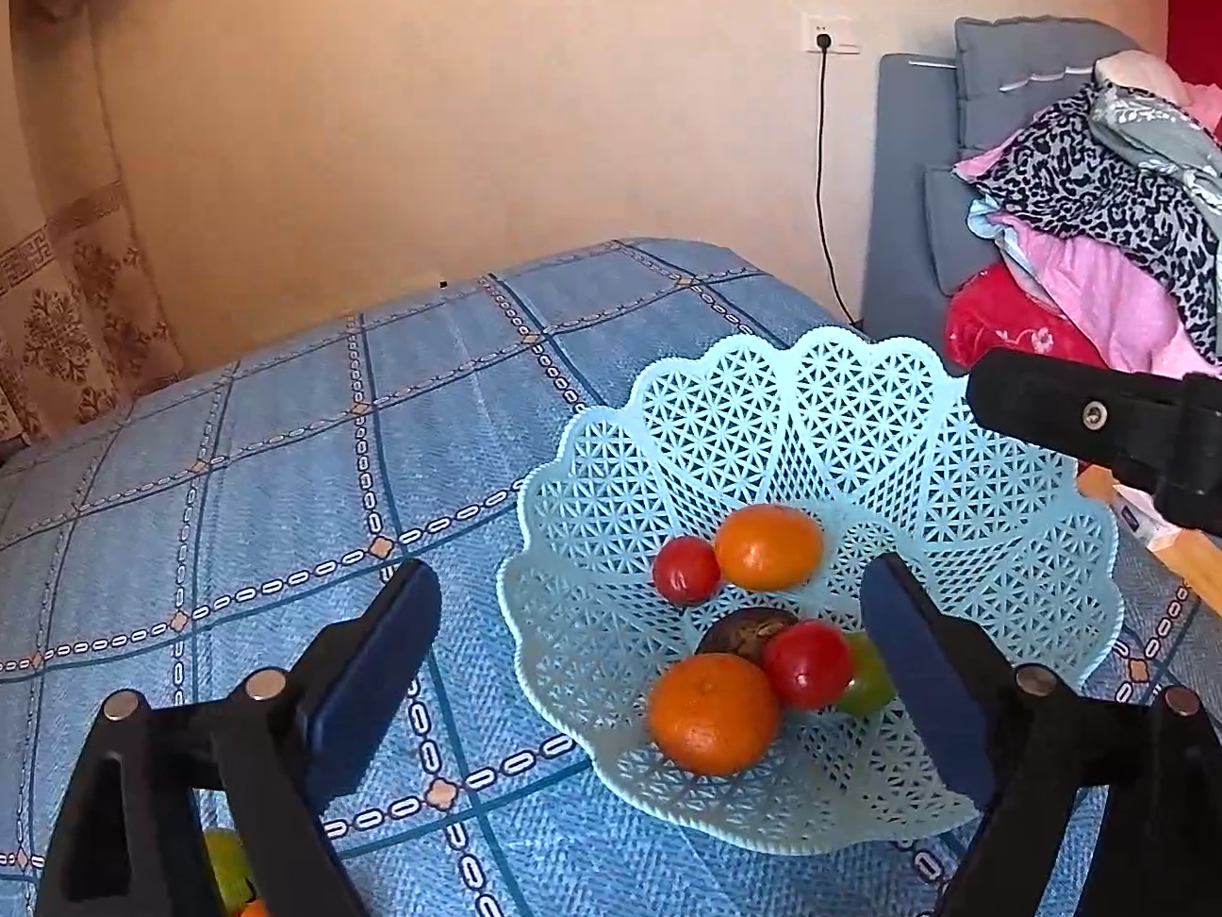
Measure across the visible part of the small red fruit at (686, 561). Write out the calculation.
True size ≈ 2.7 cm
Edges: (686, 536), (686, 605)
Apparent size = 605 − 536 = 69 px
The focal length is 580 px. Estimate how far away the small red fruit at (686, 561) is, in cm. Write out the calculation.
Distance from the camera = focal length × true size / apparent size = 580 × 2.7 / 69 = 22.7 cm
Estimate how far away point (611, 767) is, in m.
0.131
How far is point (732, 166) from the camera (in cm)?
124.4
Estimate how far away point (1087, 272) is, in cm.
96.3
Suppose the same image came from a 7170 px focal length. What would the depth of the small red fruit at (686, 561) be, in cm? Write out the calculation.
Distance from the camera = focal length × true size / apparent size = 7170 × 2.7 / 69 = 280.6 cm
